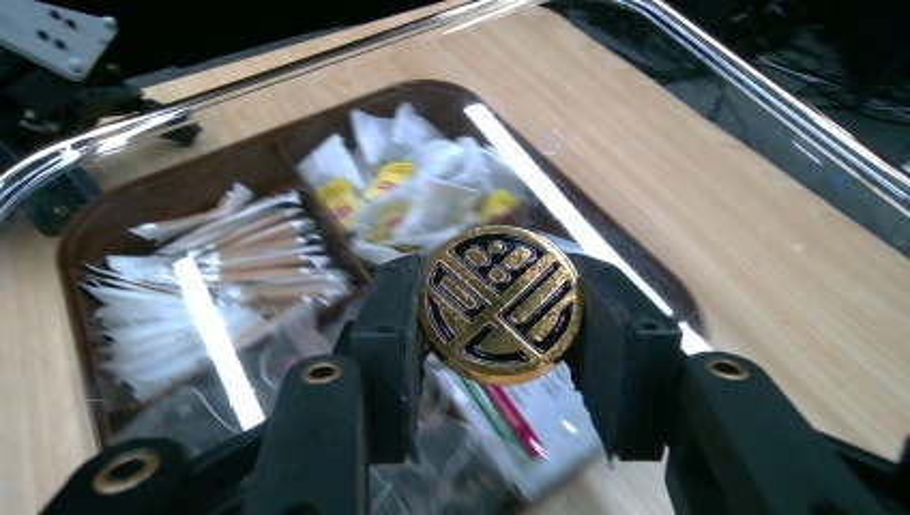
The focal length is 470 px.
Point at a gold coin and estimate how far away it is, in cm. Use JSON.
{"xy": [501, 295], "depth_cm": 9.1}
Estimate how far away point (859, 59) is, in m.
1.472
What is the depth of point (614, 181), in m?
0.359
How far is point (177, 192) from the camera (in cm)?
27.4
